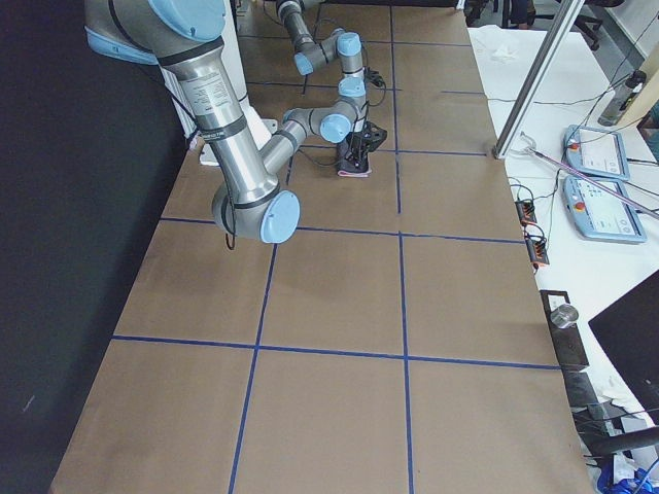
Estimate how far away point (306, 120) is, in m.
1.094
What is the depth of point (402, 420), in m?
0.917
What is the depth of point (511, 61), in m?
2.013
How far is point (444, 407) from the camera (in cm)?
93.5
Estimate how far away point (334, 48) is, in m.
1.333
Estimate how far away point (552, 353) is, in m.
1.016
